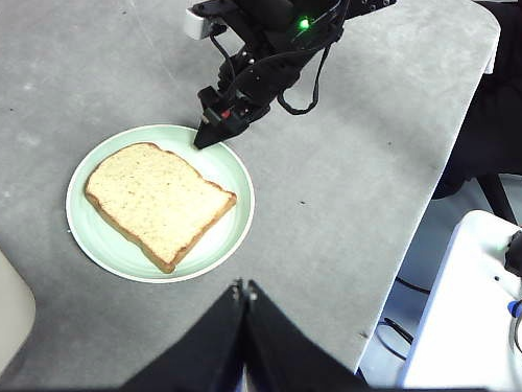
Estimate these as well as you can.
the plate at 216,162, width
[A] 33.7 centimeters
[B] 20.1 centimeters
[B]
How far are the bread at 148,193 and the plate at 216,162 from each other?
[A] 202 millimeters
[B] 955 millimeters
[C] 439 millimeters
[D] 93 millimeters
[D]
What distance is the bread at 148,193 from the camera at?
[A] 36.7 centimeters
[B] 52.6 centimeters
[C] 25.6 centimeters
[B]
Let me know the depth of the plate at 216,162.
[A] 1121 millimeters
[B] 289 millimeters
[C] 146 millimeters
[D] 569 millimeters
[D]
